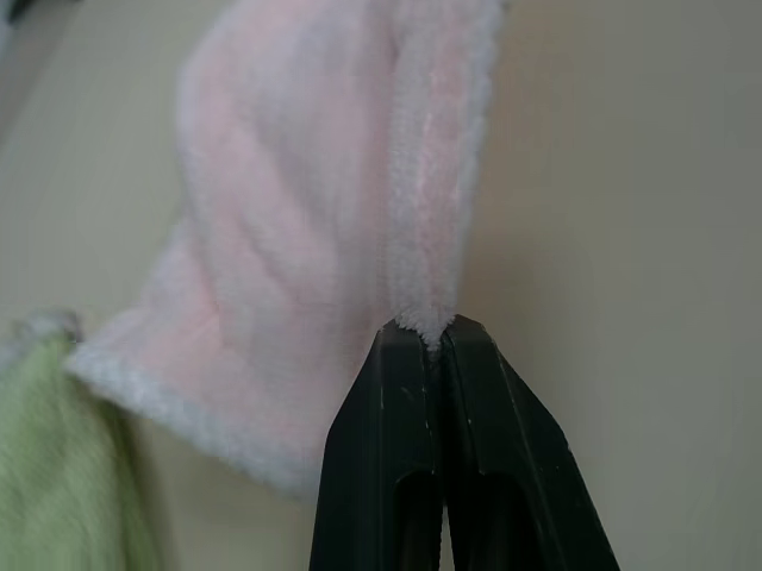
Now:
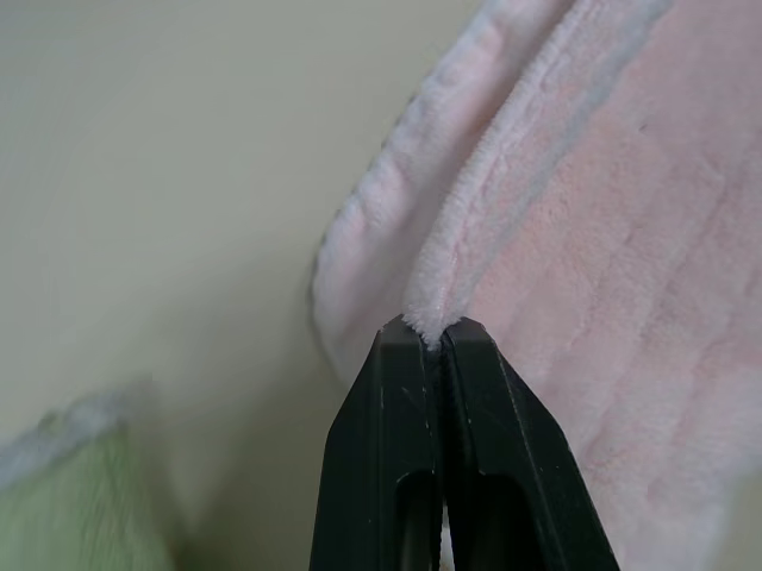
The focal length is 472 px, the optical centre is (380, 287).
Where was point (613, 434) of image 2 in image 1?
hidden
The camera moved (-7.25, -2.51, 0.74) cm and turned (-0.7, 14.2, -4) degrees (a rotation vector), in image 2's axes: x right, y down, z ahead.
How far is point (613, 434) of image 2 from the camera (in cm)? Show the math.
In image 1: hidden, so can't triangulate
Estimated depth ≈ 11.1 cm
